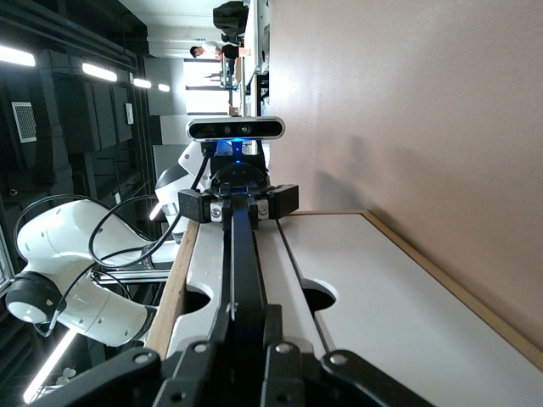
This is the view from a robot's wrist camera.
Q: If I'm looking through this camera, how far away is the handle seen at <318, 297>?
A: About 23.2 cm
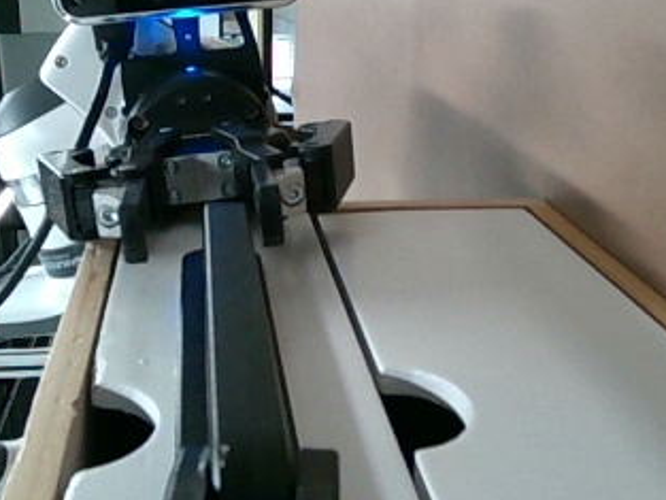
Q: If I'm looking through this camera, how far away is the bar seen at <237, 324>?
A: About 18.3 cm
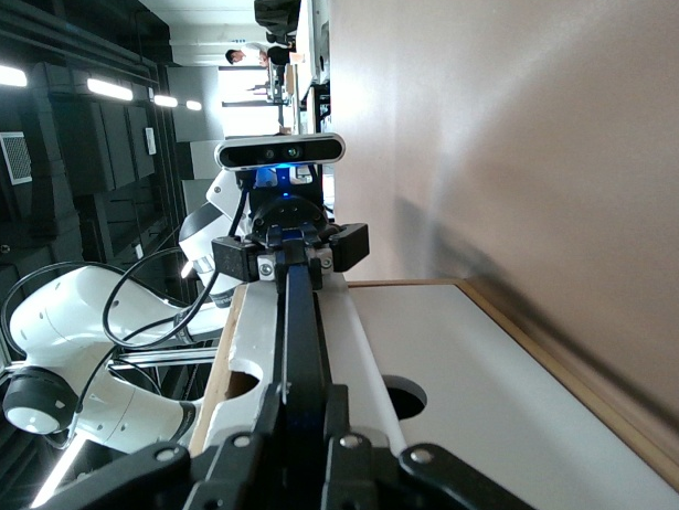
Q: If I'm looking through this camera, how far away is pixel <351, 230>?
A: About 33.5 cm
